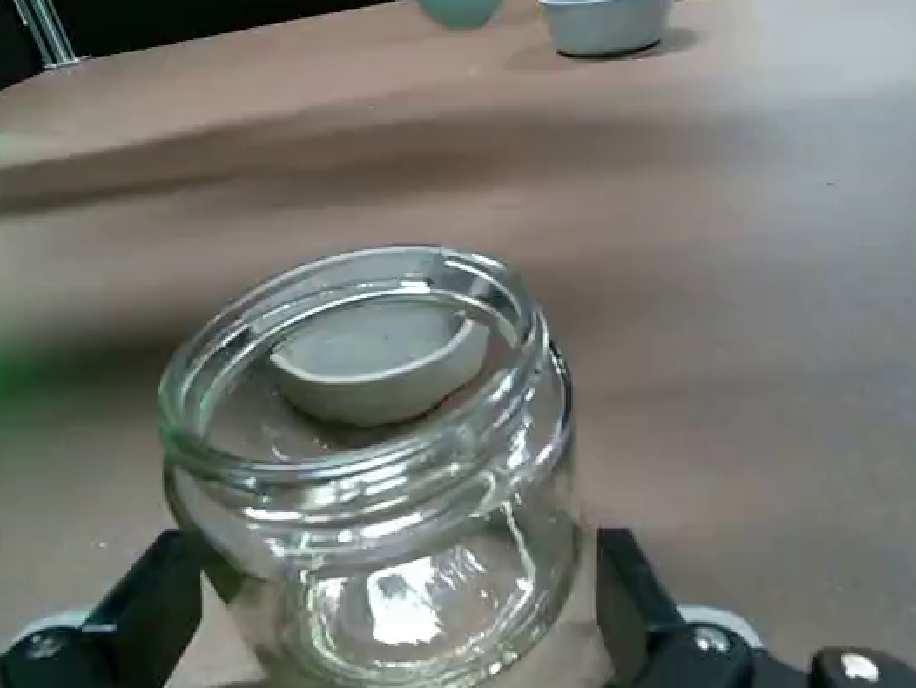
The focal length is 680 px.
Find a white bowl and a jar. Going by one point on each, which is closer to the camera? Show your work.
White bowl: at (601, 18), depth: about 55.4 cm
Jar: at (392, 559), depth: about 11.8 cm
Comparison: 11.8 < 55.4
Answer: jar
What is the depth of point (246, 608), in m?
0.137
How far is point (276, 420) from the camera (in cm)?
15.3
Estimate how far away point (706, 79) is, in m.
0.469
